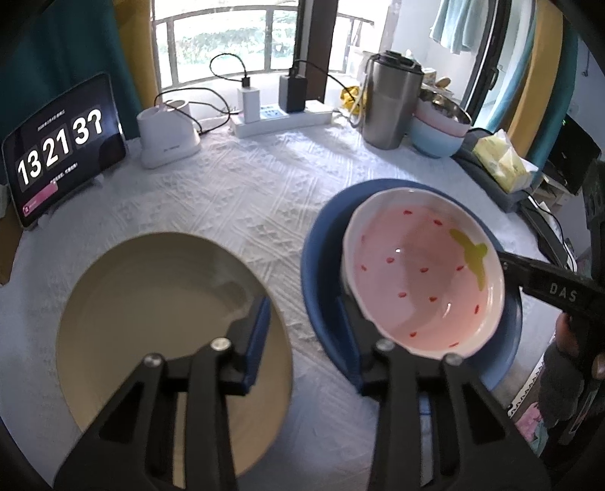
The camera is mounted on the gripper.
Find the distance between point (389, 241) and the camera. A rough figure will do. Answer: Roughly 7 inches.
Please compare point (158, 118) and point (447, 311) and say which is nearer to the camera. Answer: Point (447, 311) is closer to the camera.
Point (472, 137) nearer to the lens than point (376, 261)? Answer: No.
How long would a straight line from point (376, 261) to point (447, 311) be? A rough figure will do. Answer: That's roughly 3 inches.
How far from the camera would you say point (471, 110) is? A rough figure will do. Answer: Somewhere near 28 inches.
